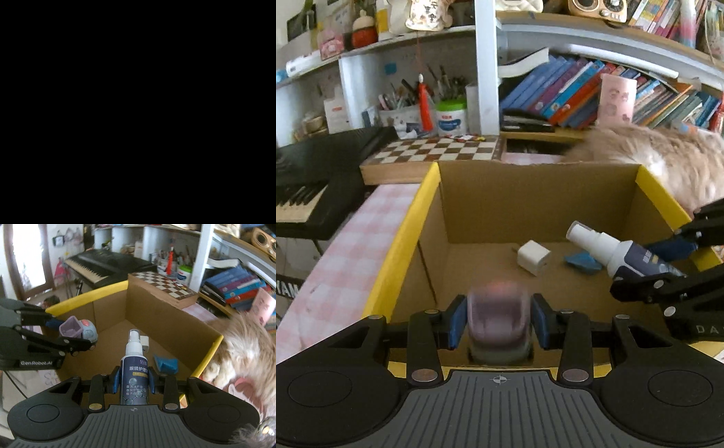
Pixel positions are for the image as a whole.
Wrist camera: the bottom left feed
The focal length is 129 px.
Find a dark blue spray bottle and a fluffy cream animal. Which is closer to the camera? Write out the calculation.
Dark blue spray bottle: pixel (134, 374), depth ≈ 11.3 cm
Fluffy cream animal: pixel (241, 344), depth ≈ 22.3 cm
Depths: 11.3 < 22.3
Closer: dark blue spray bottle
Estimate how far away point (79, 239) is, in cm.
164.7
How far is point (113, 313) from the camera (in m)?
0.311
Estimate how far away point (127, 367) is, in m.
0.120
